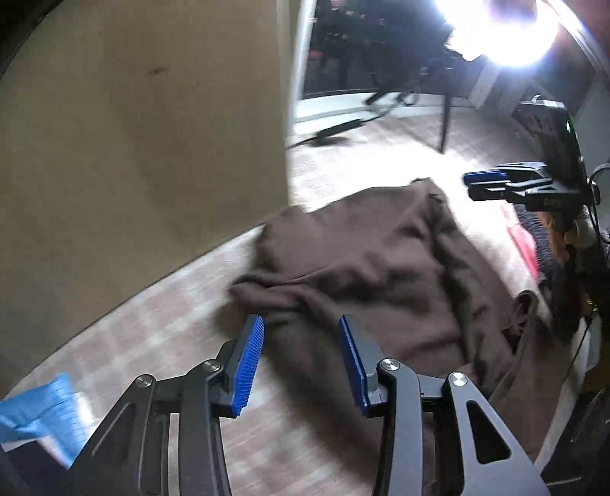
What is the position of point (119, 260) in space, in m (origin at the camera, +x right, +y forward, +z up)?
(-0.128, 0.127, -0.003)

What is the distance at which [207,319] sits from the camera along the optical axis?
15.5 centimetres

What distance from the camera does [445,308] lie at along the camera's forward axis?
171mm

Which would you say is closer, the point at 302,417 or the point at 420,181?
the point at 302,417

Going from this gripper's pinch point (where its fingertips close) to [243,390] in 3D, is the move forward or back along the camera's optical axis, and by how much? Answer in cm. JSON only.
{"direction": "back", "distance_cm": 5.9}

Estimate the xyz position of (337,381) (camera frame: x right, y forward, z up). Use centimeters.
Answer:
(2.2, 13.3, -7.9)

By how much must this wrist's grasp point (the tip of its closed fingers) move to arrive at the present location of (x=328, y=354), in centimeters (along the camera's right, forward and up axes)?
(1.7, 1.1, -2.8)

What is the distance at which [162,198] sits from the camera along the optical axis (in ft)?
0.404

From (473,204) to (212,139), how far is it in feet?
1.034

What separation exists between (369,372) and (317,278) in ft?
0.293

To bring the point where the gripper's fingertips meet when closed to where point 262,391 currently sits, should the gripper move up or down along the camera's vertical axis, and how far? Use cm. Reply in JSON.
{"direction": "down", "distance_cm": 5.5}

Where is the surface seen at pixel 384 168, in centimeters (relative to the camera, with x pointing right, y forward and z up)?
(9.6, 25.2, 10.4)

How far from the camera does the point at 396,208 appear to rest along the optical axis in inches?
7.66

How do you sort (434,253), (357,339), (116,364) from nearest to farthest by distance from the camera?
1. (357,339)
2. (116,364)
3. (434,253)

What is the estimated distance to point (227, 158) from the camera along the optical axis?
0.133 m

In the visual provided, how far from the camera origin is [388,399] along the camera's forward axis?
61mm

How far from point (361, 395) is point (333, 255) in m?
0.113

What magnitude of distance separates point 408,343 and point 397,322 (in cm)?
1.9

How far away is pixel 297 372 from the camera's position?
0.142 m

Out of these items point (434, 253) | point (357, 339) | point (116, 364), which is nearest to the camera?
point (357, 339)

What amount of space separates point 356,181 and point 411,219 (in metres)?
0.076

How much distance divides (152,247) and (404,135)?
1.164ft

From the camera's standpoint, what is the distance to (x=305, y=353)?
0.144 m

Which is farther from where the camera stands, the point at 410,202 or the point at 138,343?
the point at 410,202

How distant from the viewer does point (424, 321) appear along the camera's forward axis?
0.165 metres

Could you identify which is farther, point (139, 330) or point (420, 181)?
point (420, 181)

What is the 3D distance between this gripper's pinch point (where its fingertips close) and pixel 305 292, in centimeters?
2.5
